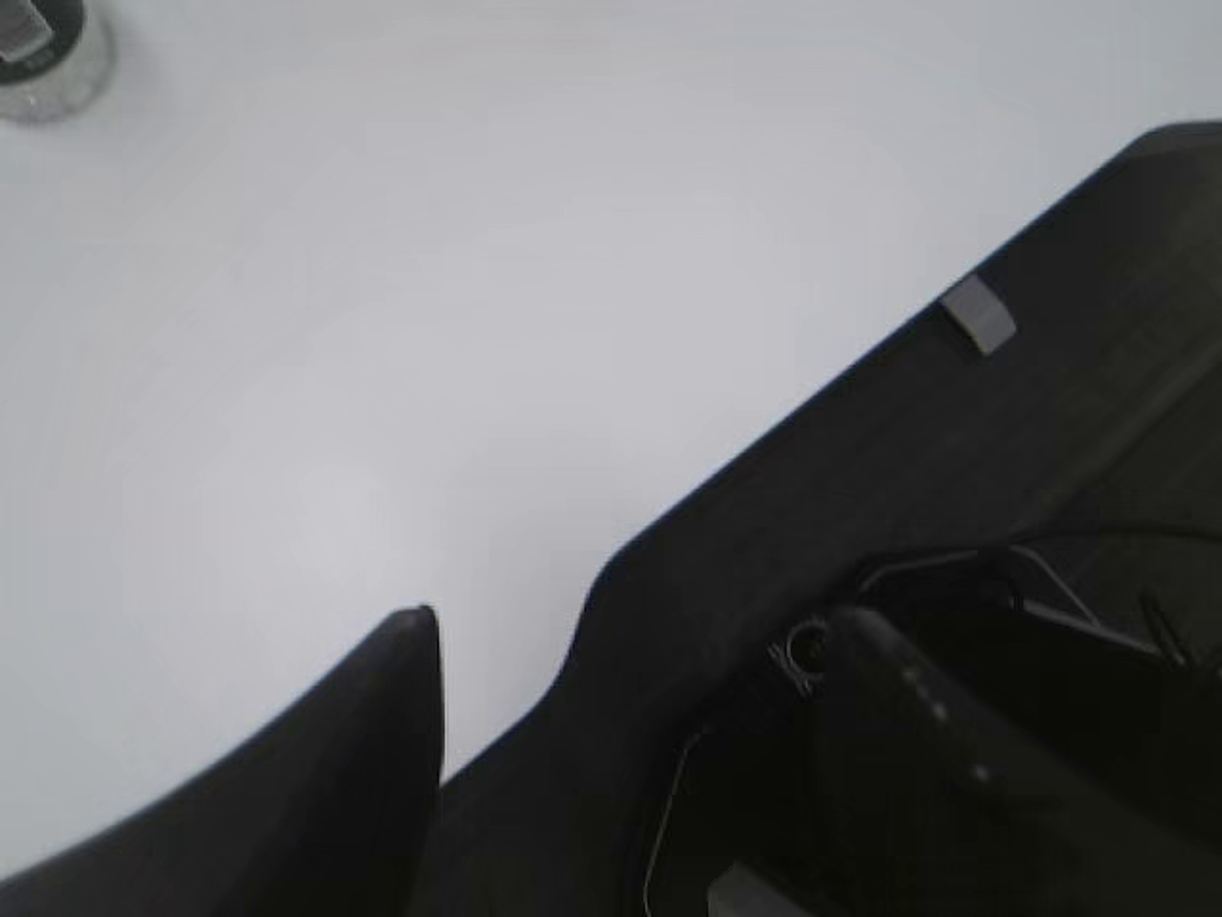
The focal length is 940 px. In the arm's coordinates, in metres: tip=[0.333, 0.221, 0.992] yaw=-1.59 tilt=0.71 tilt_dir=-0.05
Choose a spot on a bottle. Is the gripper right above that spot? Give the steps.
Bottle: at (39, 46)
Spot straight below the gripper: (589, 751)
Error right in the picture ≈ -0.208 m
Error up in the picture ≈ 0.231 m
Picture right, in the arm's axes = (cos(yaw), sin(yaw)) = (cos(-1.59), sin(-1.59)) = (-0.019, -1.000)
Picture up, in the arm's axes = (-sin(yaw), cos(yaw)) = (1.000, -0.019)
Move = error right × picture right + error up × picture up = -0.208 × (-0.019, -1.000) + 0.231 × (1.000, -0.019) = (0.235, 0.204) m
New position = tip + move = (0.333, 0.221) + (0.235, 0.204) = (0.568, 0.425) m
Length of the move = √(0.235² + 0.204²) = 0.311 m
Lined up (within 0.02 m)? 0.311 ≥ 0.02, so no
